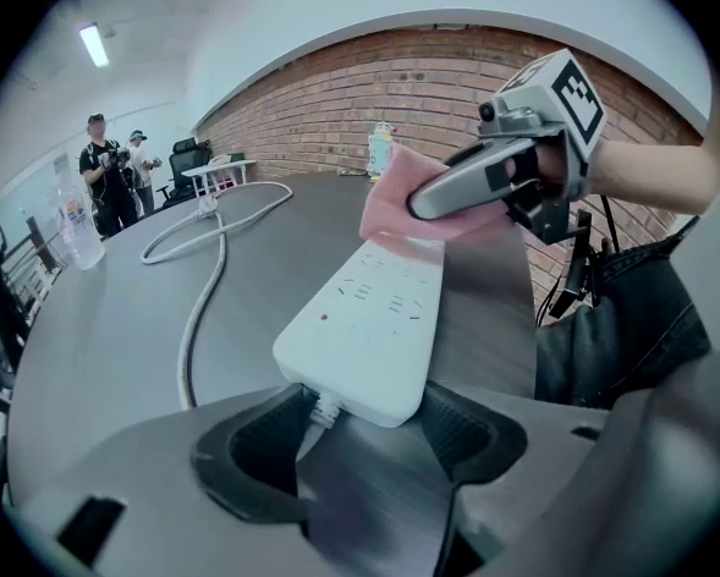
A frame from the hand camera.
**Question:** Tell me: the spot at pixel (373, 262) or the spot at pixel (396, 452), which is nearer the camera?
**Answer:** spot at pixel (396, 452)

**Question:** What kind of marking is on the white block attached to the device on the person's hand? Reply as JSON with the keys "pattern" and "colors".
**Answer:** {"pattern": "square fiducial-style marker with a blocky pattern inside a thick border", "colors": ["black", "white"]}

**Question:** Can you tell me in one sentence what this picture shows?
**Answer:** A gripper's-eye view of a grey table where a white power strip is being wiped with a pink cloth held by another gripper on someone's arm, with people and a brick wall in the background.

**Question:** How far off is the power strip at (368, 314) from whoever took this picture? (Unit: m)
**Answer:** 0.117

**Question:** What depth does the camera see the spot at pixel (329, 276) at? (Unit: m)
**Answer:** 0.190

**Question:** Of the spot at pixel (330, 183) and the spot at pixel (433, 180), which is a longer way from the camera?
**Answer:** spot at pixel (330, 183)

